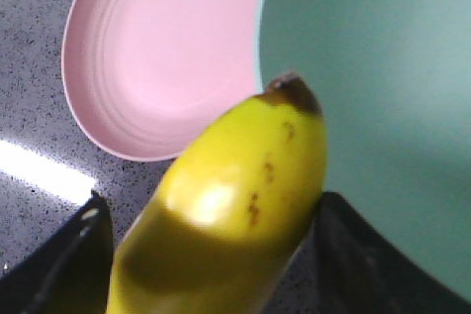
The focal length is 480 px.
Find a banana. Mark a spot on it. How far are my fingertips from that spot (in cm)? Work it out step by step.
Where the fingertips would meet: at (210, 229), depth ~ 11.7 cm
Banana: at (202, 259), depth ~ 10.3 cm
Ahead = object depth - fingertip depth = 10.3 - 11.7 = -1.4 cm
Right of the fingertips ~ -0.2 cm
Down from the fingertips ~ 0.2 cm
Total distance = sqrt(ahead**2 + right**2 + down**2) = sqrt((-1.4)**2 + (-0.2)**2 + 0.2**2) = 1.4 cm
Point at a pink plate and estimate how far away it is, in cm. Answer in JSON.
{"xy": [158, 41], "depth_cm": 35.4}
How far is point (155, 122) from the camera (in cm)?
33.3
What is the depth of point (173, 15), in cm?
35.3
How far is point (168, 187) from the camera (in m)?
0.111
